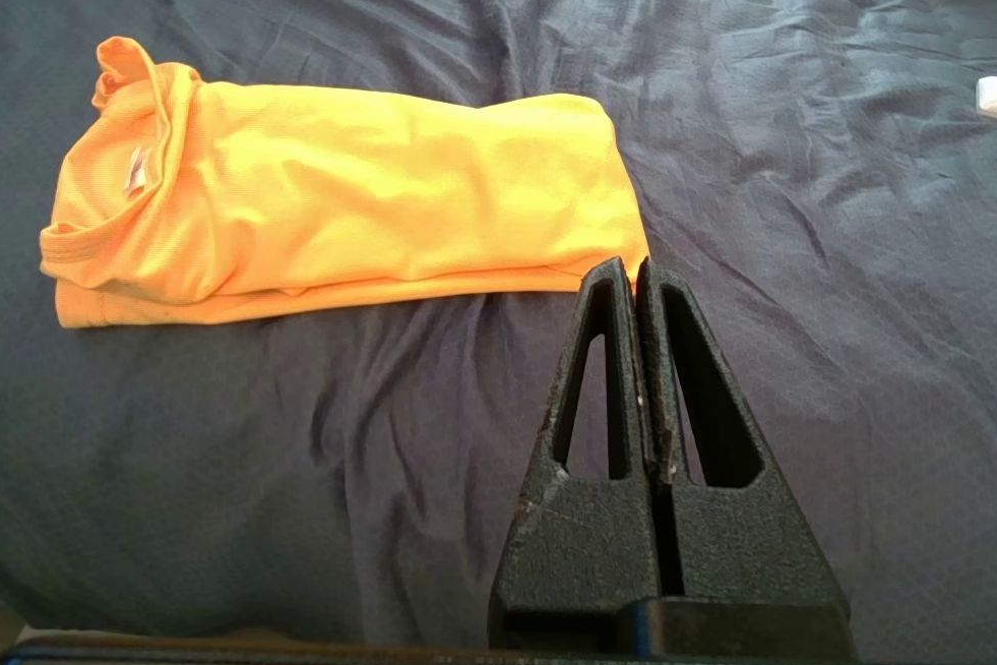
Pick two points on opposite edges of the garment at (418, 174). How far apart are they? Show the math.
Real size ≈ 28.6 cm
Edges: (57, 183), (627, 170)
Size in the image = sqrt((627 - 57)^2 + (183 - 170)^2) = 570 px
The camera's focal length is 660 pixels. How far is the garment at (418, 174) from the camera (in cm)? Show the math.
Distance from the camera = focal length * real size / size in the image = 660 * 28.6 / 570 = 33.1 cm
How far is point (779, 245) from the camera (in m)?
0.387
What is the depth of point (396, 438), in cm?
30.7
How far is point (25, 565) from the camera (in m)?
0.317
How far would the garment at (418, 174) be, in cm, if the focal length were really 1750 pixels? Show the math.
Distance from the camera = focal length * real size / size in the image = 1750 * 28.6 / 570 = 87.8 cm
